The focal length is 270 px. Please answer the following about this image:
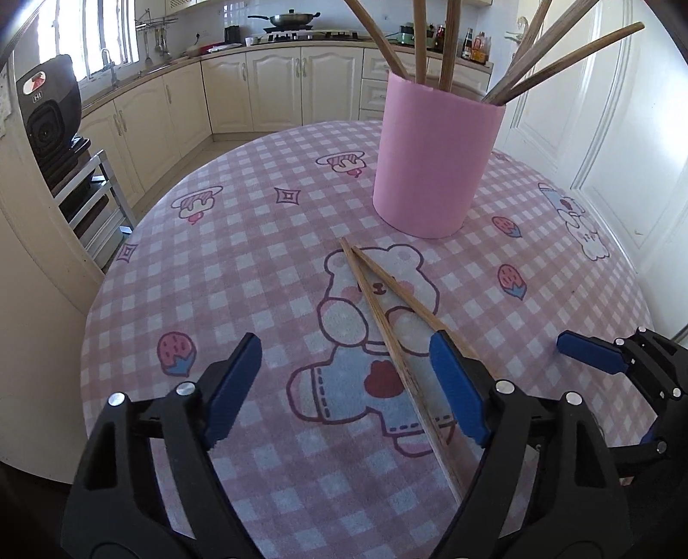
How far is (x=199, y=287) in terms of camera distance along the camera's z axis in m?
0.154

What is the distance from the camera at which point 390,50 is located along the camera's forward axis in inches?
4.57

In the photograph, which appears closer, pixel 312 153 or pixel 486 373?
pixel 486 373

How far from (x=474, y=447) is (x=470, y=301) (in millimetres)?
92

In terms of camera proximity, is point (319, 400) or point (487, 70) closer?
point (319, 400)

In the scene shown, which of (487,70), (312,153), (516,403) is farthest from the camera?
(487,70)

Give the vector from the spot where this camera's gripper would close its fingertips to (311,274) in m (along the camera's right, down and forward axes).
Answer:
(-0.022, -0.029, 0.035)

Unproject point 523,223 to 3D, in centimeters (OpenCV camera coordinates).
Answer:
(17.2, -4.0, 21.5)

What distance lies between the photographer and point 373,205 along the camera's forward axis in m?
0.213

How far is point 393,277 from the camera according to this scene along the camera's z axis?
0.168m

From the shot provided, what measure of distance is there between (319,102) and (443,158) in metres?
1.766

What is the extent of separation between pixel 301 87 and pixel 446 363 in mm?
1875

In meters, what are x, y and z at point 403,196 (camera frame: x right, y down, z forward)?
(0.039, -0.047, 0.176)

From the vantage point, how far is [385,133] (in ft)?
0.527

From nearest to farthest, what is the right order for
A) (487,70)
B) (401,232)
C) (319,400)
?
(319,400)
(401,232)
(487,70)

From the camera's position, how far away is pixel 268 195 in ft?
0.714

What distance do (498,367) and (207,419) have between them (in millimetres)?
147

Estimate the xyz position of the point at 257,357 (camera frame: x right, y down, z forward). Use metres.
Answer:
(-0.037, 0.039, 0.103)

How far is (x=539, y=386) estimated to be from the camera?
0.387 feet

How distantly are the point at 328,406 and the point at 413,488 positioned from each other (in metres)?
0.060

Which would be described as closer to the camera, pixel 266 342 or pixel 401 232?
pixel 266 342

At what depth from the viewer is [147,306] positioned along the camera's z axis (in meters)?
0.140

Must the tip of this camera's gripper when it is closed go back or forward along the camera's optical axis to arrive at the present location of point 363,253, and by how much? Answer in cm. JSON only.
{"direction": "forward", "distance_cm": 4.6}

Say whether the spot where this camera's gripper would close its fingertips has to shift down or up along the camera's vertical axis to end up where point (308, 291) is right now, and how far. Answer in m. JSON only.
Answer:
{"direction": "up", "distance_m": 0.019}

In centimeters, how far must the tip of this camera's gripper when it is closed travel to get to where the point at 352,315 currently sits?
2.0

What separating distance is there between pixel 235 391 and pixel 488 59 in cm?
199.3

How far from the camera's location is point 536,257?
7.39 inches
